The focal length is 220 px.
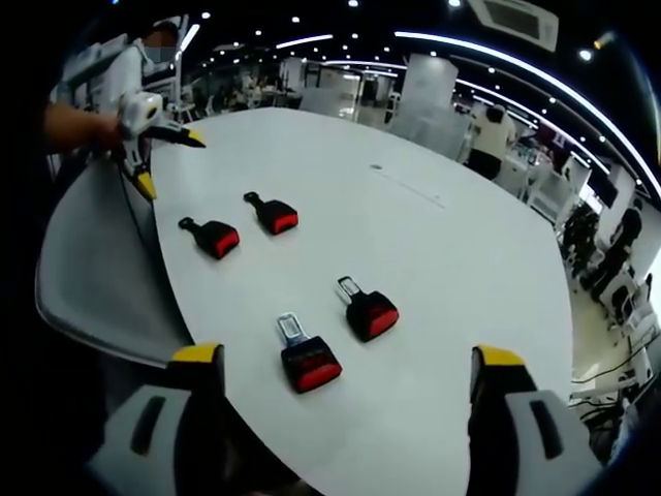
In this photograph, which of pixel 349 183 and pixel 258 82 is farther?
pixel 258 82

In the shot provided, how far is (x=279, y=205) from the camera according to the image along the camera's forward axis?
36.2 centimetres

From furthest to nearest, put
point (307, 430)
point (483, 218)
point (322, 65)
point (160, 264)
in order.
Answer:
1. point (322, 65)
2. point (483, 218)
3. point (160, 264)
4. point (307, 430)

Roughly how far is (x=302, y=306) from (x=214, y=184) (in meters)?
0.401

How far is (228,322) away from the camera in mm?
226

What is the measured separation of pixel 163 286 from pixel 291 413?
0.262m

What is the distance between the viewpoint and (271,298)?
0.263m

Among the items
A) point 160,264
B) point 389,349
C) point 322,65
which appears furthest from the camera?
point 322,65

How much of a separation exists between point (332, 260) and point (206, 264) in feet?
0.632

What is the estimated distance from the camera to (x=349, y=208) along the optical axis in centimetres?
43.8

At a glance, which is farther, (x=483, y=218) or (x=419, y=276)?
(x=483, y=218)

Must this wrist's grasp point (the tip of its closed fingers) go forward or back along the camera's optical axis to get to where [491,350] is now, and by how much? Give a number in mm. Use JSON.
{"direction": "back", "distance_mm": 44}

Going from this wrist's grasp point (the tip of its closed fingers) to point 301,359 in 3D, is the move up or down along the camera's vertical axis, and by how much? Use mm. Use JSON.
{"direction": "down", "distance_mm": 41}

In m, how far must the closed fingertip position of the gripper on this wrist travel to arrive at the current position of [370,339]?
0.119

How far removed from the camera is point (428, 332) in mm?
253

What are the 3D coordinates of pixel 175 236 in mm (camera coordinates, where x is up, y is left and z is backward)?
(27, 294, -315)

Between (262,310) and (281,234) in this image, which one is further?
(281,234)

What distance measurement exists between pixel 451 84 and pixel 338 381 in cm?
530.0

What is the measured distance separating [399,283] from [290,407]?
0.220 metres

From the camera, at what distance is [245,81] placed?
353.0 cm

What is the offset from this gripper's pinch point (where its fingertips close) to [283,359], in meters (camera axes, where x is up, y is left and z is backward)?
(-0.044, 0.057, -0.066)

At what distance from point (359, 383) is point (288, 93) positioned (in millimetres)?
5427

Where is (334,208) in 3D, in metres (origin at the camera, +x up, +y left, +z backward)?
(0.086, 0.006, -0.428)

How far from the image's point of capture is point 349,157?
0.678 meters

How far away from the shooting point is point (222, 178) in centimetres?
48.5

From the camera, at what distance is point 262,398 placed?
6.79 inches

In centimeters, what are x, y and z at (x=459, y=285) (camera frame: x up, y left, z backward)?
(-5.7, -20.2, -31.9)
